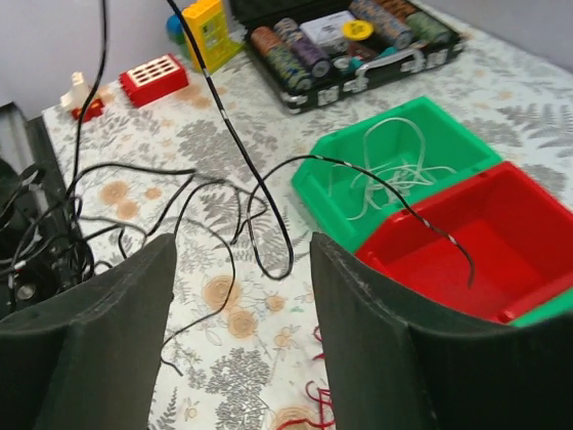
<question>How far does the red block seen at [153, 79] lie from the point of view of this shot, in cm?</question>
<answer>Approximately 63.7 cm.</answer>
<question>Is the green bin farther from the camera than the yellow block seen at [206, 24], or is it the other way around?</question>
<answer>The yellow block.</answer>
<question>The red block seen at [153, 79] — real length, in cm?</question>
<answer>Approximately 10.0 cm.</answer>
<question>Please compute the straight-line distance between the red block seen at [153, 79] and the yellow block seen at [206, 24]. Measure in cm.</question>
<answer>Approximately 11.9 cm.</answer>
